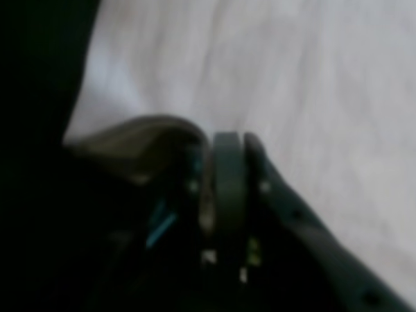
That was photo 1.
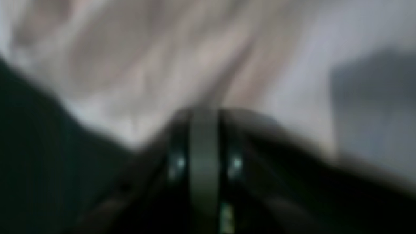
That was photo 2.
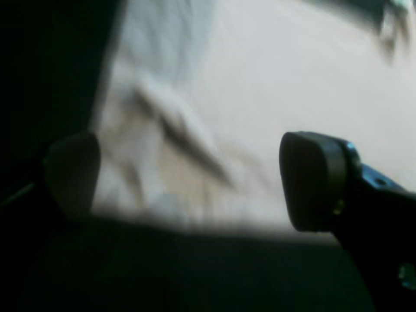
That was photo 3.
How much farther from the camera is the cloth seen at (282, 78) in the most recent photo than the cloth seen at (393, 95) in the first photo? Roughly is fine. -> 7 centimetres
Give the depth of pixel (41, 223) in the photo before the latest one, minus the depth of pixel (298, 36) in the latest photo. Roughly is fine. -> -12 centimetres
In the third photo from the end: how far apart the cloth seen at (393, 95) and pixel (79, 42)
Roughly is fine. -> 17 centimetres
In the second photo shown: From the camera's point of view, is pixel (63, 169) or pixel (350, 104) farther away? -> pixel (63, 169)
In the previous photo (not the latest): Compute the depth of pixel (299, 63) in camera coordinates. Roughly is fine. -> 11 centimetres
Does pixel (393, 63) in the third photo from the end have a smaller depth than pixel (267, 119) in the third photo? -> yes
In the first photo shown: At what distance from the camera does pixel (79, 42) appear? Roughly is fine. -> 16 centimetres
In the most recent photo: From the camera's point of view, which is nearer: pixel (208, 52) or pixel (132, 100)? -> pixel (132, 100)
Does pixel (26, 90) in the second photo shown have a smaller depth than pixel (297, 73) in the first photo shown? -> yes
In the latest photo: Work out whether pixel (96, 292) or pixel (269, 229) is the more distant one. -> pixel (269, 229)
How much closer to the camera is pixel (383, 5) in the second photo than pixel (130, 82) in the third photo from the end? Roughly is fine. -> 7 centimetres
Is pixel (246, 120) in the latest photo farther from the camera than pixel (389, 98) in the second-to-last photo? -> yes
